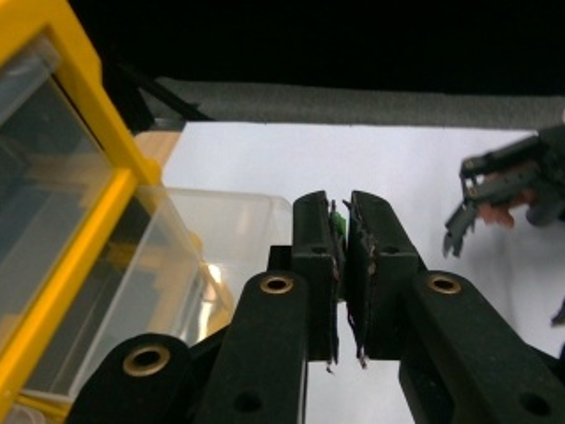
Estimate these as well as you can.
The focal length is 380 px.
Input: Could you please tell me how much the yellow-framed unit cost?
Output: I'm sorry, but I can't tell its price from the photo.
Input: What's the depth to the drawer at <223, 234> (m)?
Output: 0.256
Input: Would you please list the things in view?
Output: Black gripper, yellow-framed drawer unit, translucent open drawer, white surface, second robotic gripper.
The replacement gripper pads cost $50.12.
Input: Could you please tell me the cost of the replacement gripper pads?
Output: The replacement gripper pads cost $50.12.
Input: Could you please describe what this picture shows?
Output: A black robot gripper with its jaws nearly closed on something green is seen over a white surface, with a yellow-framed unit and an open translucent drawer on the left and another robotic gripper on the right.
